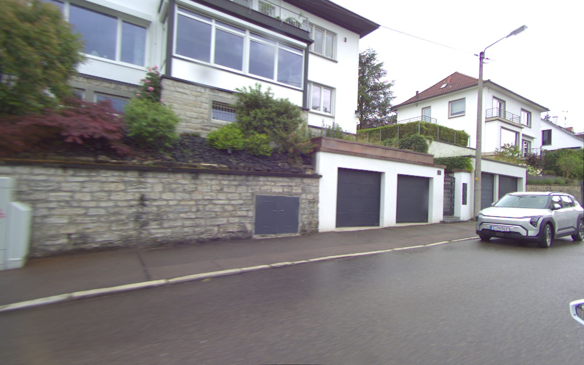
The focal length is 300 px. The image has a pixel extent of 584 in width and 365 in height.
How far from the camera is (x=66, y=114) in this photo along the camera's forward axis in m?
6.70

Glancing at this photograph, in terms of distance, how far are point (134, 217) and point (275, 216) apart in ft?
12.3

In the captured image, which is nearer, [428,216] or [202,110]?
[202,110]

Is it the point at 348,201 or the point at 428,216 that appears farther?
the point at 428,216

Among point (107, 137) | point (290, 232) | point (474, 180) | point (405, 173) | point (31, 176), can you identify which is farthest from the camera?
point (474, 180)

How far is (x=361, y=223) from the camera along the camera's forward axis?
1148cm

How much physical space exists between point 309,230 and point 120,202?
17.7 ft

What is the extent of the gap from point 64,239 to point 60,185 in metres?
1.12

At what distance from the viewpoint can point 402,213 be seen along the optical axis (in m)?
12.7

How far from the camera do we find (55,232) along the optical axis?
6220 mm

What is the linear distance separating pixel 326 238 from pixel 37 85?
7753mm

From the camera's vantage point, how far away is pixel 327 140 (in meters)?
10.6

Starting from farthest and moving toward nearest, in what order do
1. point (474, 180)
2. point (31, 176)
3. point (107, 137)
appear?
point (474, 180), point (107, 137), point (31, 176)

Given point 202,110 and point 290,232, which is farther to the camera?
point 202,110

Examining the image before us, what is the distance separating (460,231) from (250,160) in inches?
310

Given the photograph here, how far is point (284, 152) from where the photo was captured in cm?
1007

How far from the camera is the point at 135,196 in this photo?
23.1ft

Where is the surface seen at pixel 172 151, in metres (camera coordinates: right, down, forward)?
(-3.23, -0.86, 7.94)

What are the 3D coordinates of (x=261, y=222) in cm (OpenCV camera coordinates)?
(-94, 106, 871)

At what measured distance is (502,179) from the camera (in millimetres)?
17841

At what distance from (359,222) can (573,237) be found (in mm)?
6905

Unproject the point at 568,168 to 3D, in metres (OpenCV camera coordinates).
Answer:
(23.59, -1.37, 25.73)

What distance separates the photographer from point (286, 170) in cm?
921
